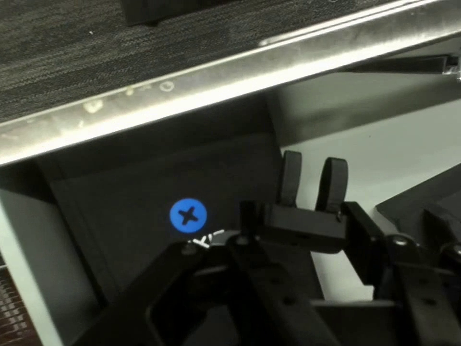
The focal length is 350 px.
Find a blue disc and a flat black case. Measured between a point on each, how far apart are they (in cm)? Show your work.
Blue disc: pixel (177, 216), depth ≈ 19.8 cm
Flat black case: pixel (138, 201), depth ≈ 19.5 cm
Difference in the image plane ≈ 2.3 cm
Depth difference = 19.8 - 19.5 = 0.3 cm
Straight-line distance = √(difference in the image plane² + depth difference²) = √(2.3² + 0.3²) = 2.3 cm
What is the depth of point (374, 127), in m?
0.221
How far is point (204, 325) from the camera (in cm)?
22.1
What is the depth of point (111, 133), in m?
0.153
